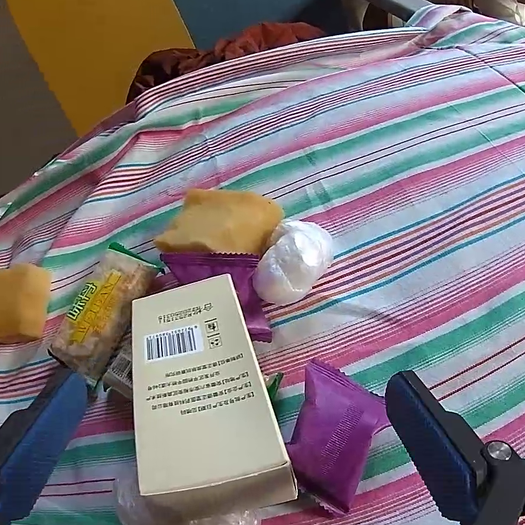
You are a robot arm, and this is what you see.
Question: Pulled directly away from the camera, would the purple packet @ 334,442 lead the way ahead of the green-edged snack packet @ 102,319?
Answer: no

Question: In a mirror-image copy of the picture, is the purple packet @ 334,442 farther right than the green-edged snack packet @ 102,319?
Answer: no

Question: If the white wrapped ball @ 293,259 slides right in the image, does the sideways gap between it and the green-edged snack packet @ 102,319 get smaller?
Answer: no

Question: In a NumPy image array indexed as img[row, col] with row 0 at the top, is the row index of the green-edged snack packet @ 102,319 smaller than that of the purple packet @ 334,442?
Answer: yes

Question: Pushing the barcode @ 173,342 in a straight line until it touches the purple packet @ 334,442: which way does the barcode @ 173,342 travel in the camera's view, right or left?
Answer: right

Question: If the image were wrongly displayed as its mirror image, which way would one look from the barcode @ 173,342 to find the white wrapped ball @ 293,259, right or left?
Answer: left

